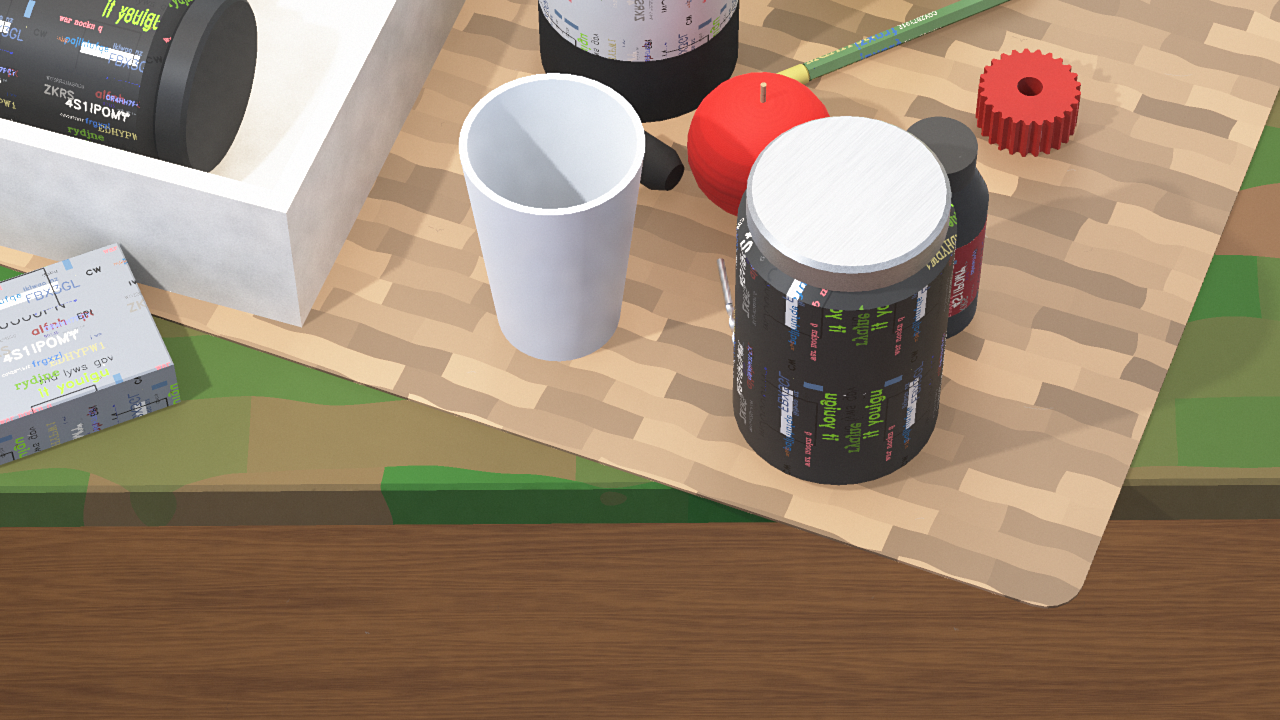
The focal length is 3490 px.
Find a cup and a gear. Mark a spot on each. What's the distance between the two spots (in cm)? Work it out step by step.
Cup: at (554, 166), depth ≈ 142.8 cm
Gear: at (1028, 102), depth ≈ 150.0 cm
Difference across the image ≈ 20.4 cm
Depth difference = 150.0 − 142.8 = 7.2 cm
Distance = √(difference across the image² + depth difference²) = √(20.4² + 7.2²) = 21.6 cm
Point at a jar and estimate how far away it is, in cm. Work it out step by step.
Position in the image: (842, 299)
Edges: (735, 297), (949, 303)
Span in the image = √((949 − 735)² + (303 − 297)²) = 214 px
Physical span ≈ 8.2 cm
Distance from the camera = focal length × physical span ÷ span in the image = 3490 × 8.2 ÷ 214 = 133.7 cm
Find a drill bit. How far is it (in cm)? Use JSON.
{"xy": [726, 293], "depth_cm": 146.0}
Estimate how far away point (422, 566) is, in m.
2.21
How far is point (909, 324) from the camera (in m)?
1.32
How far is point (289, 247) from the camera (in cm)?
141.3
